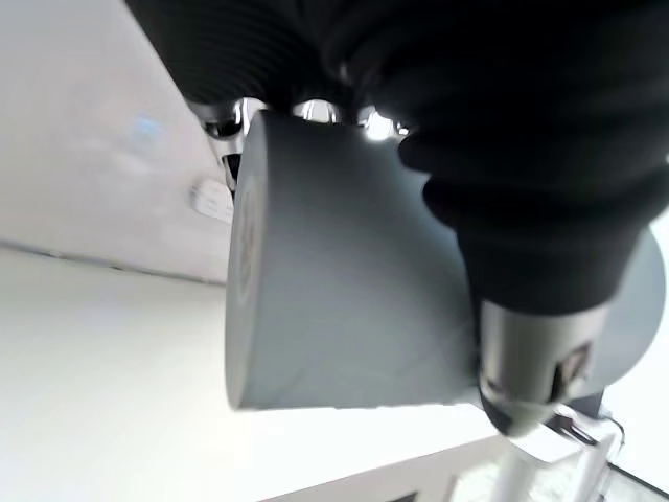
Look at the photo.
How much extra distance from the camera does the spot at pixel [310, 417] have compared with the spot at pixel [354, 118]? Reply in plain English. Answer: From the viewpoint, the spot at pixel [310, 417] is farther than the spot at pixel [354, 118] by approximately 25.0 cm.
What's the depth of the spot at pixel [333, 292] in this frame? Reply in plain English. Answer: The range from the camera to the spot at pixel [333, 292] is 8.0 cm.
What is the direct line distance between the spot at pixel [333, 292] and the spot at pixel [221, 481]? Reply in plain English. Answer: Taking depth into account, the spot at pixel [333, 292] and the spot at pixel [221, 481] are 21.9 cm apart.
The spot at pixel [238, 96] — depth? Reply in plain English. Answer: The depth of the spot at pixel [238, 96] is 9.3 cm.
Which is closer: the spot at pixel [322, 320], the spot at pixel [221, 481]? Reply in plain English. Answer: For the spot at pixel [322, 320] versus the spot at pixel [221, 481], closer to the camera is the spot at pixel [322, 320].
Compute the depth of the spot at pixel [526, 309] in camera coordinates. Reply in plain English. Answer: From the lens, the spot at pixel [526, 309] is about 6.4 cm away.
